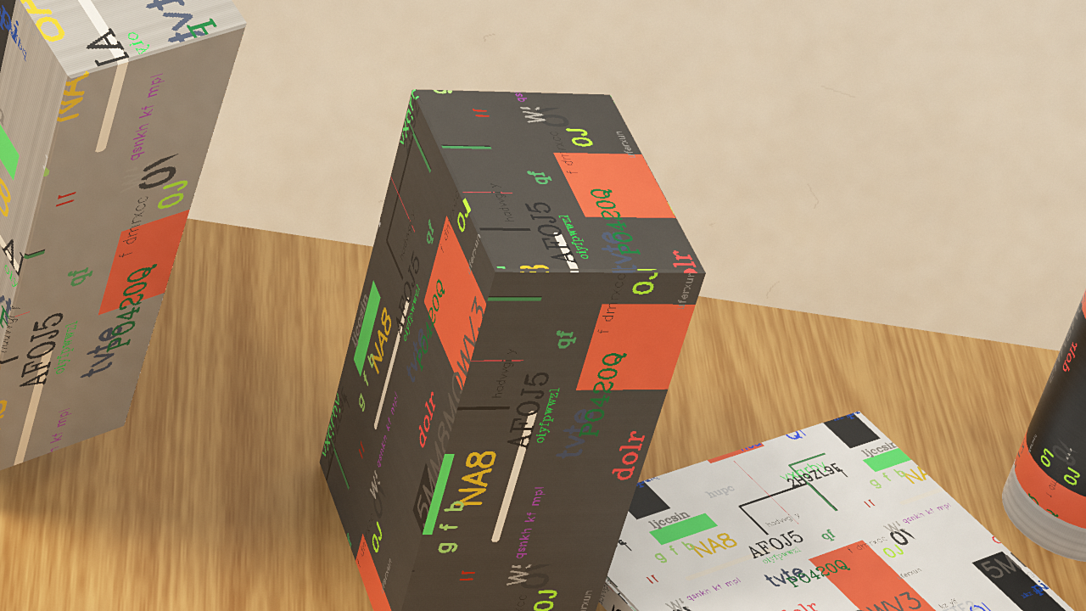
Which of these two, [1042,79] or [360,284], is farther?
[1042,79]

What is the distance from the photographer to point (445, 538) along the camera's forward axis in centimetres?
100.5

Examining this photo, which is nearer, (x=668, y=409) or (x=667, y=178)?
(x=668, y=409)

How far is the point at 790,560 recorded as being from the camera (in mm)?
1101

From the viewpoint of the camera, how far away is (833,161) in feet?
5.39

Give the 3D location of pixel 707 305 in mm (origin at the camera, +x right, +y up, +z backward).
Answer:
(64, 0, -1232)

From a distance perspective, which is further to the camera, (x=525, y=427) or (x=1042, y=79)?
(x=1042, y=79)

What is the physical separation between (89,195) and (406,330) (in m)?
0.13

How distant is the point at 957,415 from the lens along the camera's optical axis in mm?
1212

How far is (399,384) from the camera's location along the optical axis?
1021mm

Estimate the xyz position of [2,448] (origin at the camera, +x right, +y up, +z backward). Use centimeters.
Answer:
(-17.4, -4.6, -102.2)

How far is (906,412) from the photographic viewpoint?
3.956 feet

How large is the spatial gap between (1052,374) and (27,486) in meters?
0.37

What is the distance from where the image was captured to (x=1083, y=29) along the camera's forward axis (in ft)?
5.26

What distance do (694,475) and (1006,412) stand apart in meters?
0.16

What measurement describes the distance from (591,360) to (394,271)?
8.5cm

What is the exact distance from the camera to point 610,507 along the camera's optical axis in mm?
1018

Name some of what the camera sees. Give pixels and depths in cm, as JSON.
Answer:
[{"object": "box", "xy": [506, 354], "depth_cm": 96.3}]
